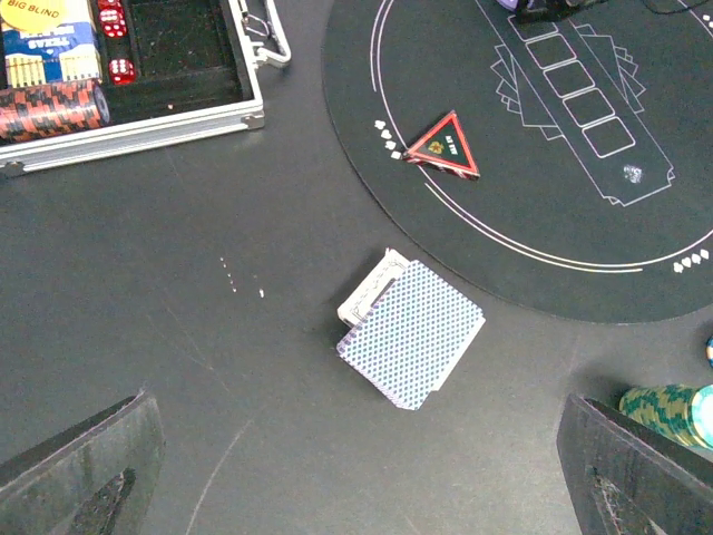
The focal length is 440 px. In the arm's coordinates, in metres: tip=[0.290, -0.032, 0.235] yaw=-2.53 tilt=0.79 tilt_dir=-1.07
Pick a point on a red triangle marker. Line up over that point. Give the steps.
Red triangle marker: pixel (441, 149)
Going straight down, the gripper lands at: (324, 424)
Gap right in the image ≈ 0.093 m
Gap up in the image ≈ 0.224 m
Image right, in the arm's axes = (cos(yaw), sin(yaw)) = (cos(-2.53), sin(-2.53)) = (-0.819, -0.574)
Image up, in the arm's axes = (-sin(yaw), cos(yaw)) = (0.574, -0.819)
Move = gap right · image right + gap up · image up = 0.093 · (-0.819, -0.574) + 0.224 · (0.574, -0.819) = (0.052, -0.237) m
Target = tip + move = (0.290, -0.032) + (0.052, -0.237) = (0.342, -0.269) m
Distance to move = √(0.052² + (-0.237)²) = 0.243 m
Lined up before moving (within 0.02 m)? 0.243 ≥ 0.02, so no
